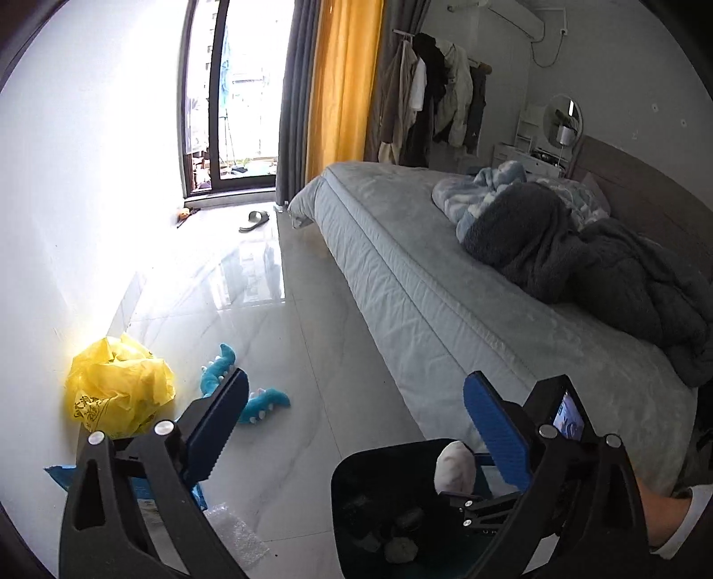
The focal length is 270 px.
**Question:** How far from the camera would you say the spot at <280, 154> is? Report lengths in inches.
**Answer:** 61.2 inches

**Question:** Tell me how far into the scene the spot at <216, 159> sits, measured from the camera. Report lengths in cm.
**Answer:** 170.2 centimeters

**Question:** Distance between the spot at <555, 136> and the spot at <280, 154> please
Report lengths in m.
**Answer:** 2.352 meters

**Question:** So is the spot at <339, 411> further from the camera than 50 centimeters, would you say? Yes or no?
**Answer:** yes

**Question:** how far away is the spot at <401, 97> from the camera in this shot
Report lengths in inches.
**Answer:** 53.7 inches

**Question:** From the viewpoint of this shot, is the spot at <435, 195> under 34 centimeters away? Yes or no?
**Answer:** no

